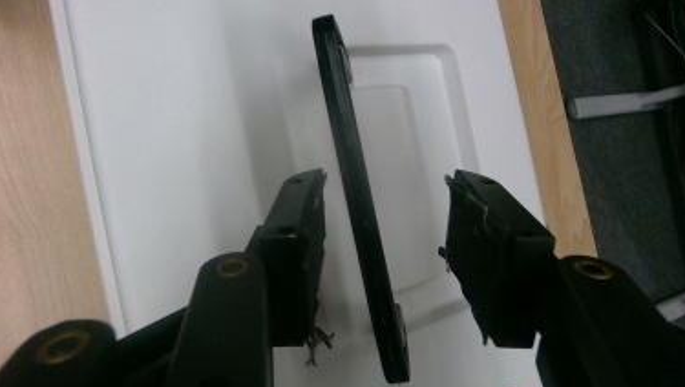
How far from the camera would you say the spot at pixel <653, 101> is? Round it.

136 centimeters.

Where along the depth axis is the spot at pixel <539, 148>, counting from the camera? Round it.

39 centimeters.

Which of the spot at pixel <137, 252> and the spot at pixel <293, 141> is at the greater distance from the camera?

The spot at pixel <293, 141>.

